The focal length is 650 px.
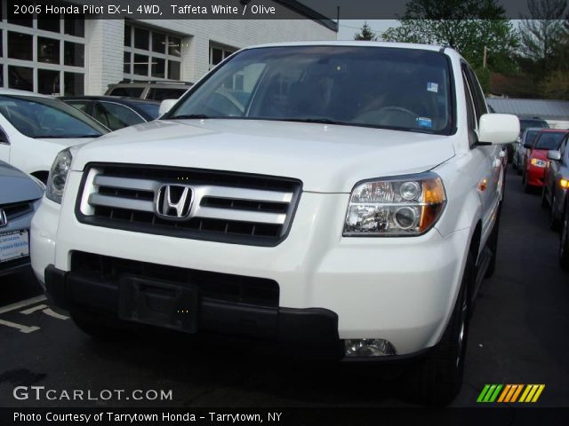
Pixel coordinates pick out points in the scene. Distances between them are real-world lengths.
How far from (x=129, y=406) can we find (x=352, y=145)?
1654 mm

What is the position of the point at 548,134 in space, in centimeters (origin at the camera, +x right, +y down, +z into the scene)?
(585, -175, 1448)

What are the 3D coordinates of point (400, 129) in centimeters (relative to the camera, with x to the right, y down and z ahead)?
(63, -45, 353)

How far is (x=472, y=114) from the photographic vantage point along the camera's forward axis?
4.19 metres

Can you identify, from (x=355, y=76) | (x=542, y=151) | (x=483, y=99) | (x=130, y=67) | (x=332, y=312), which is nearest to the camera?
(x=332, y=312)

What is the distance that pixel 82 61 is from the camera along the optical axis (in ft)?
52.3

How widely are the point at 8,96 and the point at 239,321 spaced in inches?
243

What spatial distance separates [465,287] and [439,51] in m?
1.71

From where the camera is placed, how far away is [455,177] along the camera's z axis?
306 cm

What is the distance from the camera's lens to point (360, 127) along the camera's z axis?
3.54 metres

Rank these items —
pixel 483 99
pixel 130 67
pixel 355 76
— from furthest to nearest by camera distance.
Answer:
pixel 130 67
pixel 483 99
pixel 355 76

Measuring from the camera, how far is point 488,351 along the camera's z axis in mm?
4180

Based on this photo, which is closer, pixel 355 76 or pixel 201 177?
pixel 201 177

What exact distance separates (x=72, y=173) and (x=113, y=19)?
14107mm

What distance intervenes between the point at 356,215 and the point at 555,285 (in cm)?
396

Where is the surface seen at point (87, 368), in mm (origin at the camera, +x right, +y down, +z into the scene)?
(-1081, 857, 3584)

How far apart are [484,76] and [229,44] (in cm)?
4010

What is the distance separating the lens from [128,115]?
996cm

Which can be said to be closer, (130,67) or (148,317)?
(148,317)

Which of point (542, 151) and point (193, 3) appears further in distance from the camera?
point (193, 3)

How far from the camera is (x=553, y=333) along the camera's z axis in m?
4.58

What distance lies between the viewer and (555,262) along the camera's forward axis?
7000mm

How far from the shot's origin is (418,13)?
69.1 m
